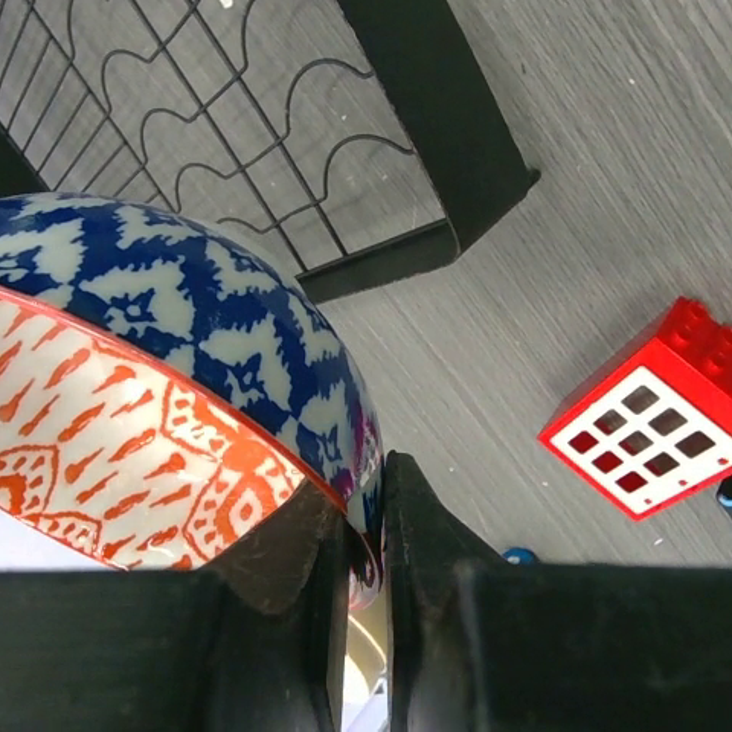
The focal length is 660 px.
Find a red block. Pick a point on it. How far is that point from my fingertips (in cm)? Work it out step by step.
Where the fingertips would meet: pixel (363, 449), depth ≈ 14.9 cm
Red block: pixel (682, 412), depth ≈ 26.5 cm
Ahead = object depth - fingertip depth = 26.5 - 14.9 = 11.6 cm
Right of the fingertips ≈ 12.7 cm
Down from the fingertips ≈ -0.1 cm
Distance = √(ahead² + right² + down²) = √(11.6² + 12.7² + (-0.1)²) = 17.2 cm
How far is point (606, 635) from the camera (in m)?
0.031
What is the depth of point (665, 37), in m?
0.218
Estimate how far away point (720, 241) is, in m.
0.248
